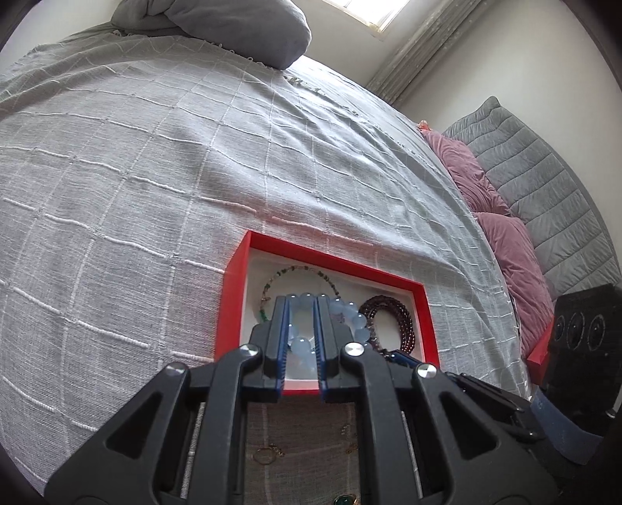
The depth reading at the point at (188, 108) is 0.26 m.
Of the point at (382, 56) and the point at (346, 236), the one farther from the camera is the point at (382, 56).
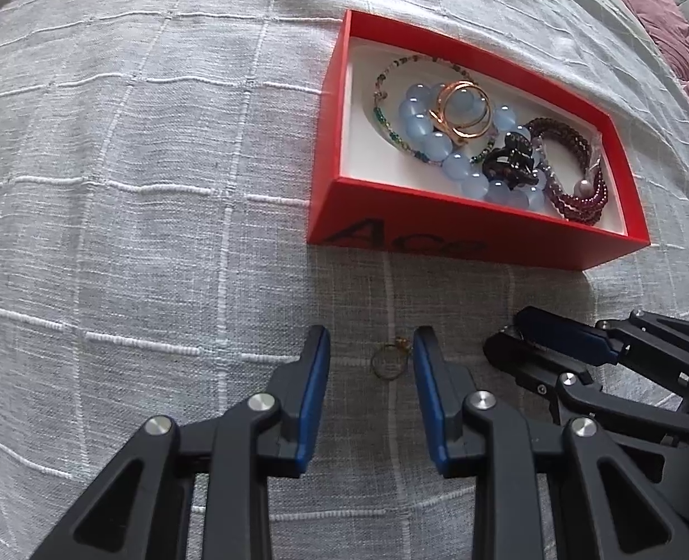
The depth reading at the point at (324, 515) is 0.12 m.
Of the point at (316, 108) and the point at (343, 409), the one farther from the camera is the point at (316, 108).
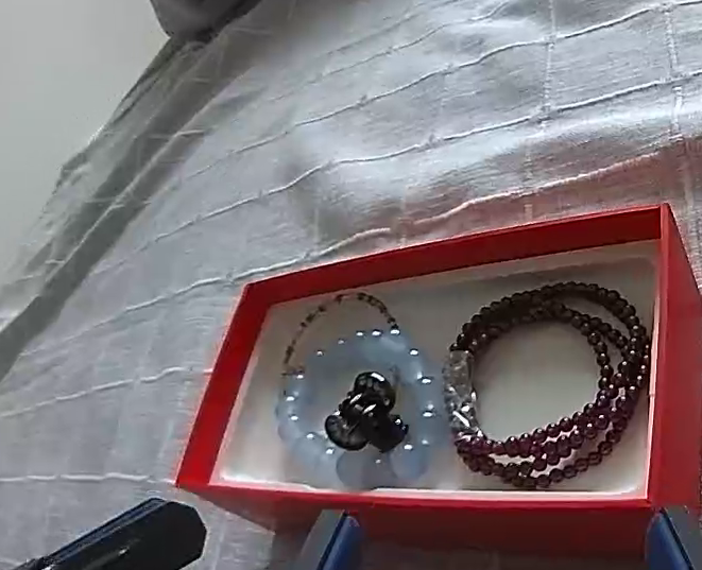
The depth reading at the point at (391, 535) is 0.21 m.
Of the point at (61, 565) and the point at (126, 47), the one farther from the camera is the point at (126, 47).
